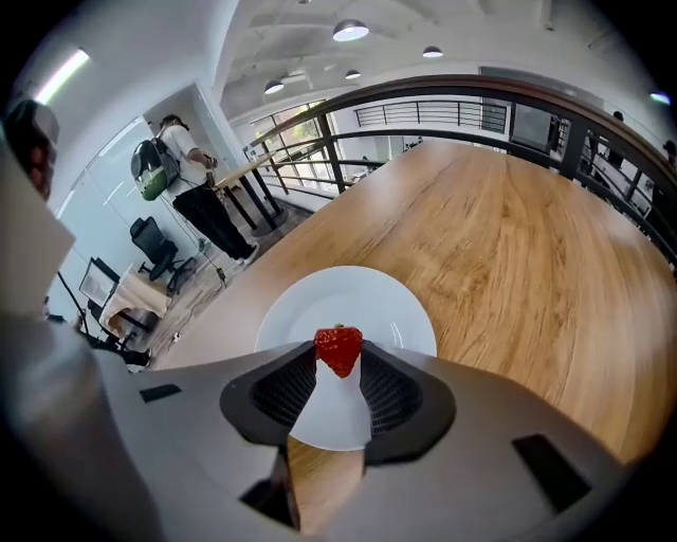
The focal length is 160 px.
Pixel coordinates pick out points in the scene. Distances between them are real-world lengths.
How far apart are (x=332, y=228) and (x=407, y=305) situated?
15.6 centimetres

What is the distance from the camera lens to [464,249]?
0.152 metres

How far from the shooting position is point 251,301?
0.190m

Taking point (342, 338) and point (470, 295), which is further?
point (470, 295)

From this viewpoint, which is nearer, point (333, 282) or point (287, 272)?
point (333, 282)

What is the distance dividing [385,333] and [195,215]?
1598 mm

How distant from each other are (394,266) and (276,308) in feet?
0.429

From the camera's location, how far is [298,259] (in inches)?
8.36

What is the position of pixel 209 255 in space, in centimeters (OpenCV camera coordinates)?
(-187.4, -18.9, 197.4)

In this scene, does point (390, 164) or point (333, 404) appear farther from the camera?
point (390, 164)

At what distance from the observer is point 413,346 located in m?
0.111

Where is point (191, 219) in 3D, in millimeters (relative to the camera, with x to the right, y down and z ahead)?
(-1237, -413, 1047)

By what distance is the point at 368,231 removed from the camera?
0.209 m

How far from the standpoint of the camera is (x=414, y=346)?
0.363 ft

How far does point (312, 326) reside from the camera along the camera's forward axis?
15.0 cm

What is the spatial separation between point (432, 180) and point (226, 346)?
0.405 m

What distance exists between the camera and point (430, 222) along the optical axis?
0.621ft

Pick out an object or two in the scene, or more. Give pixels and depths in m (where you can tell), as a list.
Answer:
- dark railing [509,100]
- round white plate [370,301]: 0.146 m
- wooden table [529,254]
- red strawberry [340,348]: 0.096 m
